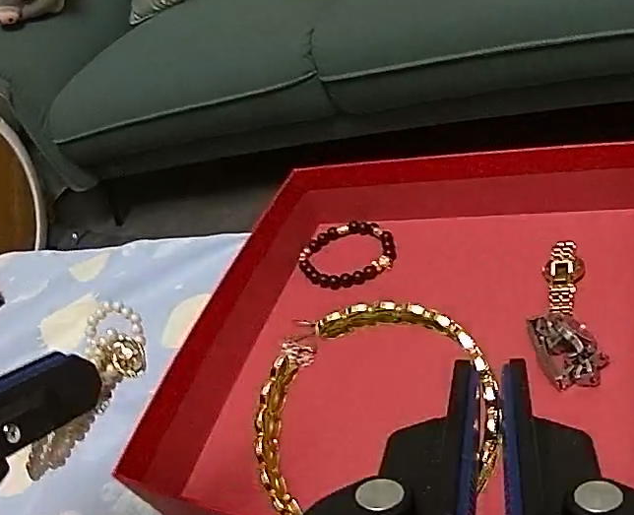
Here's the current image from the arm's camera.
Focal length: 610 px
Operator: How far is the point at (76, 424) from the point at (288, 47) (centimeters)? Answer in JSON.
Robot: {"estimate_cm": 84.4}
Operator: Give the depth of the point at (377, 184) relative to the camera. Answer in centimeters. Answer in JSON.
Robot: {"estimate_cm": 39.8}
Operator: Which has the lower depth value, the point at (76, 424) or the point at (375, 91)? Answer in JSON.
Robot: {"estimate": "point at (76, 424)"}
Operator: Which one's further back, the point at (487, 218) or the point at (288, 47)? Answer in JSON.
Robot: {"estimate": "point at (288, 47)"}
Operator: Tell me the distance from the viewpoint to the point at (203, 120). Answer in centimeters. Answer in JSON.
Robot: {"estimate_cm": 106.3}
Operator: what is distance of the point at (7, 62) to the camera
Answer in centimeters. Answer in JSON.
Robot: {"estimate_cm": 124.3}
